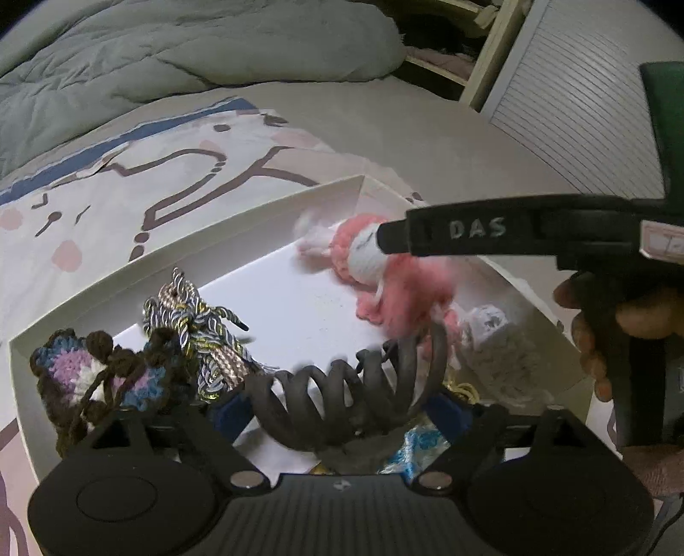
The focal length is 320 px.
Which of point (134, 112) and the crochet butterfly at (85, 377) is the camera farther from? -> point (134, 112)
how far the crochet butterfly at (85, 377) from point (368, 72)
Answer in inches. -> 37.6 in
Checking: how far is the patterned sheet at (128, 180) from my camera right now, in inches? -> 10.4 in
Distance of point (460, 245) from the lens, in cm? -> 11.5 cm
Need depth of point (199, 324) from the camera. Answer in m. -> 0.153 m
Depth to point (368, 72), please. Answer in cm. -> 71.5 cm
